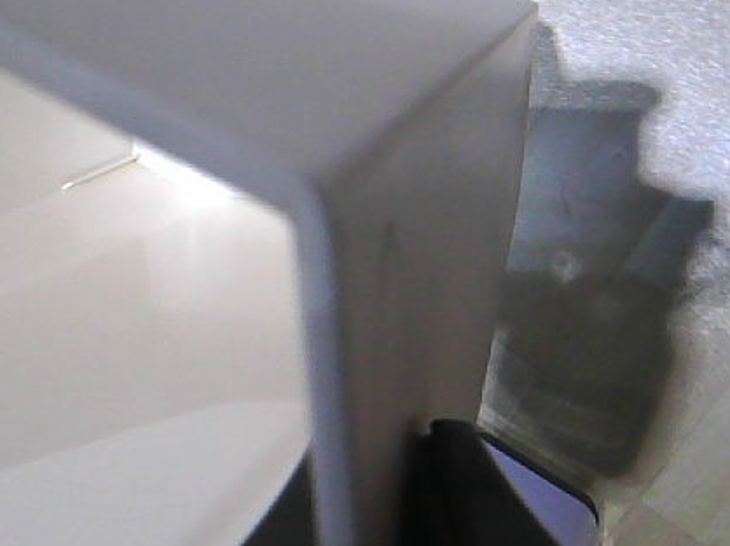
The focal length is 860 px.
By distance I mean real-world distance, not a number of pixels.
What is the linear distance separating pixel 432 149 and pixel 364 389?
0.046 meters

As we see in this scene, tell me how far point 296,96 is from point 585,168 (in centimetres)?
64.6

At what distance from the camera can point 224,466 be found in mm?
328

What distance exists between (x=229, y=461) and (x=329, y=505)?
0.820 ft

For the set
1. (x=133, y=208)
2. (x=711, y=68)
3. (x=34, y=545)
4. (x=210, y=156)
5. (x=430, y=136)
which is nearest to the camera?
(x=210, y=156)

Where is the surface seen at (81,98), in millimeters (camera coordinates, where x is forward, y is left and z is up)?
(92, 30, 18)

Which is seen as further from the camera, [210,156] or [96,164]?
[96,164]

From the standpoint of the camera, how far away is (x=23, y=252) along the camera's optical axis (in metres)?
0.461

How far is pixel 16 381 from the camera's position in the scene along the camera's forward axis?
35.9 cm

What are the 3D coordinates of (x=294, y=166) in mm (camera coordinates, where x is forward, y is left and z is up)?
(82, 7, 10)

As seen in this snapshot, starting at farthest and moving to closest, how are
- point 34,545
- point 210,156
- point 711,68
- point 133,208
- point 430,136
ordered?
point 711,68 → point 133,208 → point 34,545 → point 430,136 → point 210,156

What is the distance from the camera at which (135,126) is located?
3.55 inches

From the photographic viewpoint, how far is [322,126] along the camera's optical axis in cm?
9.5

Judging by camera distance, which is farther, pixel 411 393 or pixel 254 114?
pixel 411 393

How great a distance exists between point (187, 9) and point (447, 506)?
0.271ft

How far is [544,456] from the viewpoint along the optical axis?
0.779 m

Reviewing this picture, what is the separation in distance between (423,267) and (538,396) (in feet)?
2.171

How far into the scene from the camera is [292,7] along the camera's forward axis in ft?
0.508

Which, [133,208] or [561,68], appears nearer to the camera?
[133,208]

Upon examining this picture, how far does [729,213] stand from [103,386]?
0.508 metres

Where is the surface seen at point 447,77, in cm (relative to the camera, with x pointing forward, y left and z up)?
(14.1, -1.4, 3.2)

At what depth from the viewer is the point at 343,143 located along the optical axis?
0.300ft

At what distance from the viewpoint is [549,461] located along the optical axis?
77.7 cm
